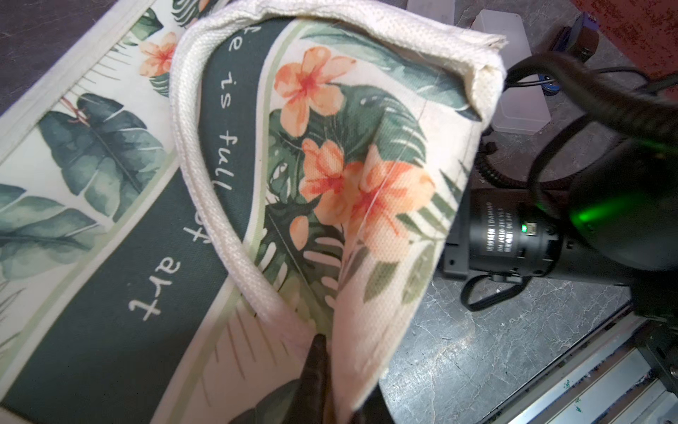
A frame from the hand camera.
Give me the range from the camera to point x=462, y=351. Answer: 23.9 centimeters
Give me the range from the camera to point x=377, y=46. Answer: 10.0 centimeters
Give me the range from the camera to point x=347, y=63. Answer: 10.3 centimeters
Give me the range from the camera to point x=234, y=241. Answer: 12.8 centimeters
Give me the range from the camera to point x=297, y=389. Answer: 6.8 centimeters
Give me the range from the camera to point x=258, y=283. Answer: 11.7 centimeters
